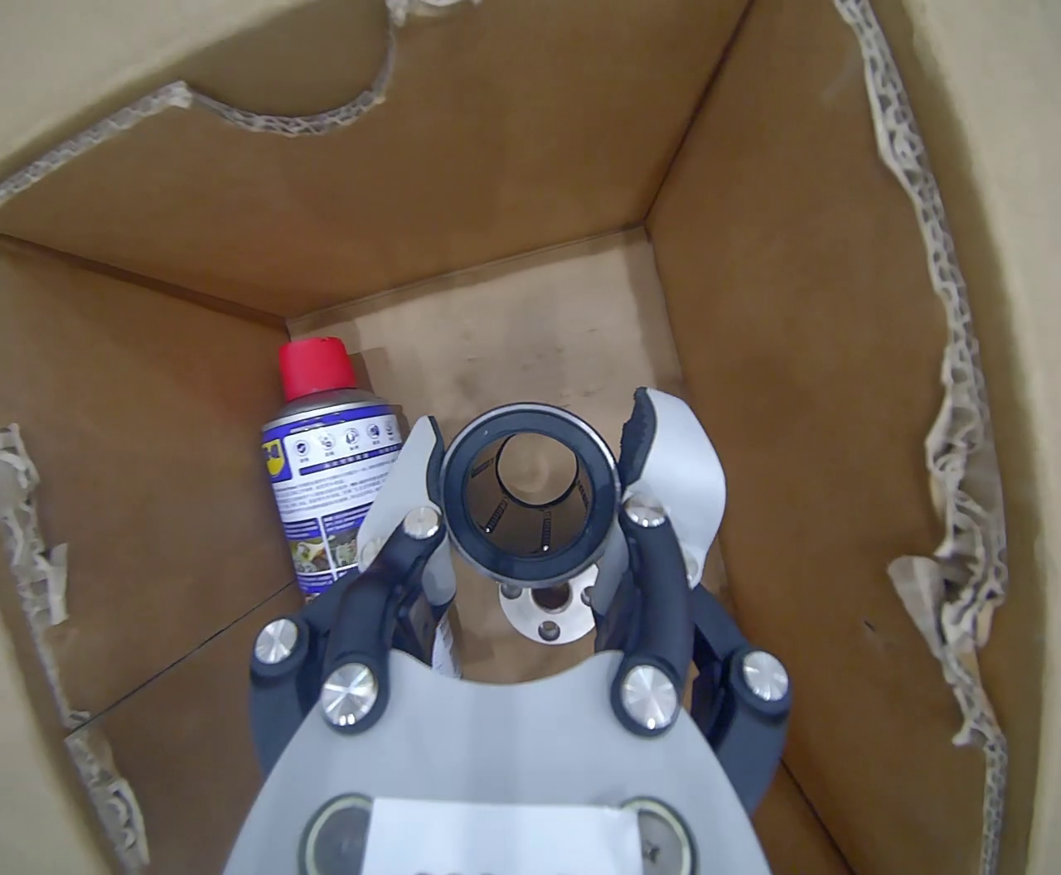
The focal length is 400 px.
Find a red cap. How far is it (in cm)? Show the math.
Location: (315, 363)
Edges: (281, 373), (349, 359)
Span in the image = √((349 − 281)² + (373 − 359)²) = 69 px
True span ≈ 3.2 cm
Depth = focal length × true span ÷ span in the image = 400 × 3.2 ÷ 69 = 18.6 cm
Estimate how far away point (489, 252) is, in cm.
21.0
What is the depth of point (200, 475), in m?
0.16
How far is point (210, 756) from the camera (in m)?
0.13
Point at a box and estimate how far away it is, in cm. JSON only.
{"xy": [573, 205], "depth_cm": 17.8}
